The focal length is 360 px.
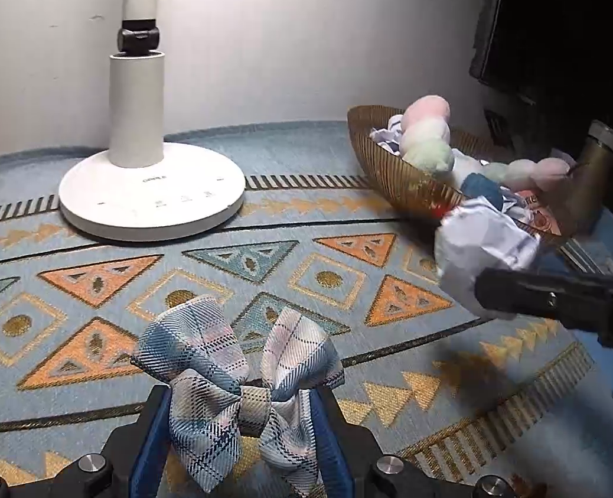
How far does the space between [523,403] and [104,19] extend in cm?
46.5

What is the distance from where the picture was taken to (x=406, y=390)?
18.6cm

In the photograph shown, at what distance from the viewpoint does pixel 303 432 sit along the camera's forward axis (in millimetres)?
113

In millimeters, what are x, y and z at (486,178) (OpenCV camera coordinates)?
(151, -62, 273)

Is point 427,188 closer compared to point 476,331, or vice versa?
point 476,331

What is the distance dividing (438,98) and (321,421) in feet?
1.014

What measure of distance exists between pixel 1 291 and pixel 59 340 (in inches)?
2.58

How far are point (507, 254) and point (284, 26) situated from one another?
13.00 inches

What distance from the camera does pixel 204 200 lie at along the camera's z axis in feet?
0.857

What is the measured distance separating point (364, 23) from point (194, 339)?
0.418 metres

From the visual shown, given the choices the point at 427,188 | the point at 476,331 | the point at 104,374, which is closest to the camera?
the point at 104,374

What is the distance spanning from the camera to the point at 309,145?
16.95 inches

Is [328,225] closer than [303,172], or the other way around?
[328,225]

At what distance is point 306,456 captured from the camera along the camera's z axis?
0.106 meters

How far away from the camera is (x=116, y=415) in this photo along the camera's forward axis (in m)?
0.133

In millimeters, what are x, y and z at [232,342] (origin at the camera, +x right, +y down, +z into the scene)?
(-26, 33, 123)

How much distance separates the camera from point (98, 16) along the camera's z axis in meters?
0.253

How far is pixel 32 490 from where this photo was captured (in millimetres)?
50

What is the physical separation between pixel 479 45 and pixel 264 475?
1.509 feet

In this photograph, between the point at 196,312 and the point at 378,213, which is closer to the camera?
the point at 196,312

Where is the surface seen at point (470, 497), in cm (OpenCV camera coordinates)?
(4.3, 5.6, 6.6)

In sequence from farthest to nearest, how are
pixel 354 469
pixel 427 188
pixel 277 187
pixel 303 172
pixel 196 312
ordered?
pixel 303 172 → pixel 277 187 → pixel 427 188 → pixel 196 312 → pixel 354 469

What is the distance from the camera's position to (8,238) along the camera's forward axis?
0.670 feet
